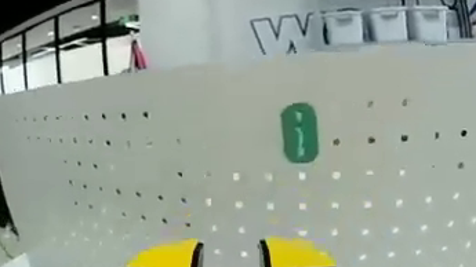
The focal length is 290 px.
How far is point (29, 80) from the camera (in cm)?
430.0
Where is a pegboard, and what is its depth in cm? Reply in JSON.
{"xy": [337, 205], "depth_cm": 20.5}
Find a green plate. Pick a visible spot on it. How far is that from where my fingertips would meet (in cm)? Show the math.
Where the fingertips would meet: at (255, 223), depth ~ 12.8 cm
Green plate: at (298, 134), depth ~ 20.8 cm
Forward = object depth - fingertip depth = 20.8 - 12.8 = 8.0 cm
Right of the fingertips ~ 3.8 cm
Down from the fingertips ~ -3.4 cm
Straight-line distance = sqrt(forward**2 + right**2 + down**2) = sqrt(8.0**2 + 3.8**2 + (-3.4)**2) = 9.5 cm
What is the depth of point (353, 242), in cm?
20.4
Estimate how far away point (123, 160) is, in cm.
26.3
